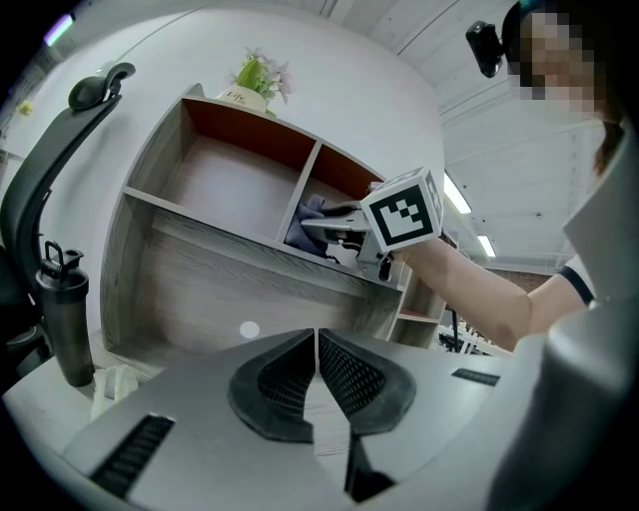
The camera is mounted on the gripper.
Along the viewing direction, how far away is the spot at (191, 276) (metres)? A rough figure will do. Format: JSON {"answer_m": 0.29}
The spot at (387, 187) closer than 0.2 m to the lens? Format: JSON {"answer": true}
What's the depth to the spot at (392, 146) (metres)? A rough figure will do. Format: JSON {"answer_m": 0.47}
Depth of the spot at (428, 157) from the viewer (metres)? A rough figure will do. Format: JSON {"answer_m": 0.55}
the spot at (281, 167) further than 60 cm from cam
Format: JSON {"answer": false}
